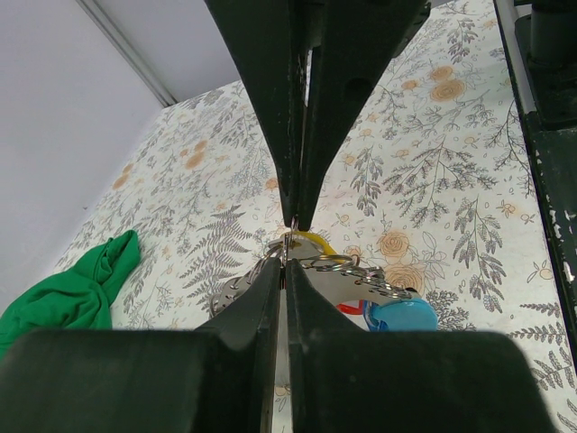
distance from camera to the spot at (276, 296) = 0.103 m
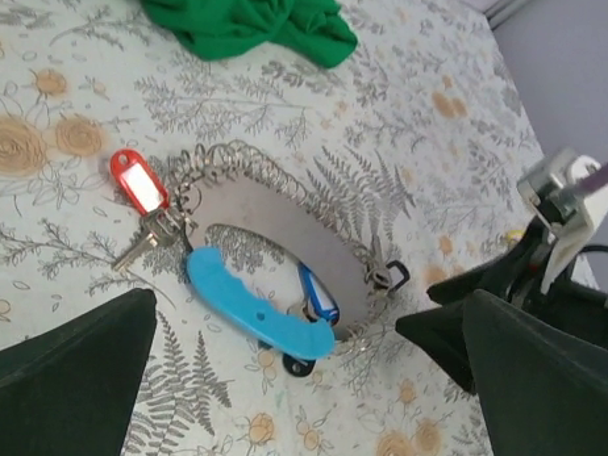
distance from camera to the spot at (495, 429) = 0.124 m
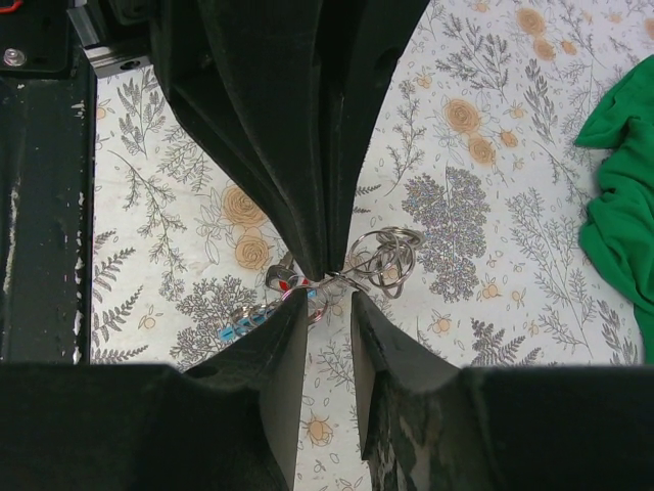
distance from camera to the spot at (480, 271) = 0.359 m
